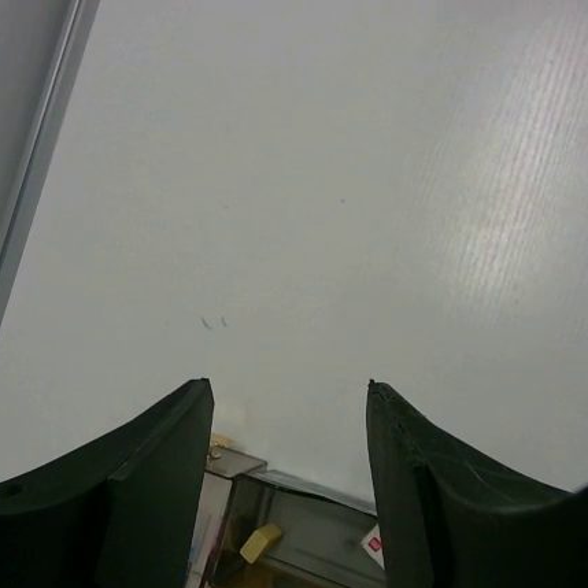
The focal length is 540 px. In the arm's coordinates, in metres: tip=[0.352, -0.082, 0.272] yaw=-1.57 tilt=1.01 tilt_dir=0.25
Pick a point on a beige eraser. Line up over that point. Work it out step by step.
Beige eraser: pixel (265, 535)
Spot straight below the gripper: (433, 384)
Offset right in the picture ~ -0.119 m
Offset up in the picture ~ -0.109 m
Picture right, in the arm's axes = (cos(yaw), sin(yaw)) = (cos(-1.57), sin(-1.57)) = (0.001, -1.000)
Picture up, in the arm's axes = (-sin(yaw), cos(yaw)) = (1.000, 0.001)
Move = offset right * picture right + offset up * picture up = -0.119 * (0.001, -1.000) + (-0.109) * (1.000, 0.001) = (-0.109, 0.119) m
New position = tip + move = (0.352, -0.082) + (-0.109, 0.119) = (0.243, 0.037) m
Distance to move = sqrt((-0.109)**2 + 0.119**2) = 0.161 m
Lined up before moving (within 0.02 m)? 0.161 >= 0.02, so no
